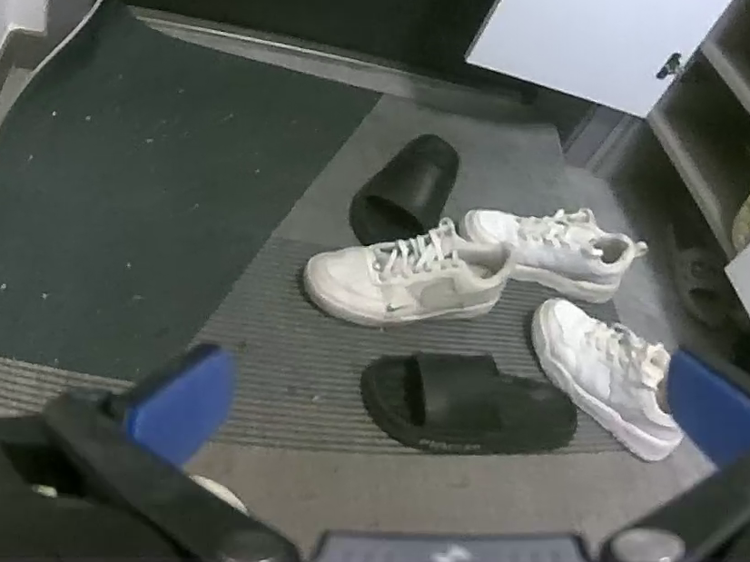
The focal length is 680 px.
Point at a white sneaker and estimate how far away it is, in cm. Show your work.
Position in the image: (608, 371)
Edge pixels: (581, 408), (640, 339)
Apparent span = √((640 - 581)² + (408 - 339)²) = 91 px
Real span ≈ 12.6 cm
Depth = focal length · real span / apparent span = 680 · 12.6 / 91 = 94.2 cm
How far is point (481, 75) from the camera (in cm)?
135.3
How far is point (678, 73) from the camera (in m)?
1.18
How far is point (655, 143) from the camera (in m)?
1.30
